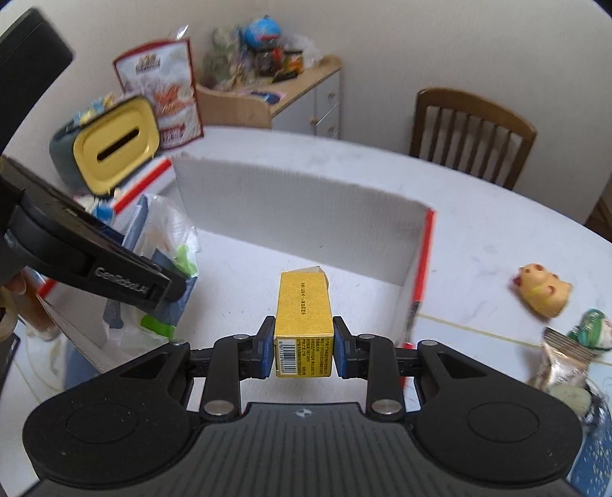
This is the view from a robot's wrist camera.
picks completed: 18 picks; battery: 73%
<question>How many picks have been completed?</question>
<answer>18 picks</answer>
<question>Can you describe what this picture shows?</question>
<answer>A black robotic gripper holds a small carton above an open white box on a table, with a chair, a cabinet and assorted household items around it.</answer>
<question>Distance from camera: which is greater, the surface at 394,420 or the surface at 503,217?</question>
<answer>The surface at 503,217</answer>
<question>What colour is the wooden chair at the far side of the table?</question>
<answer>The chair is brown.</answer>
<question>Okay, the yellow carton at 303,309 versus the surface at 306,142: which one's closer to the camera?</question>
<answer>The yellow carton at 303,309</answer>
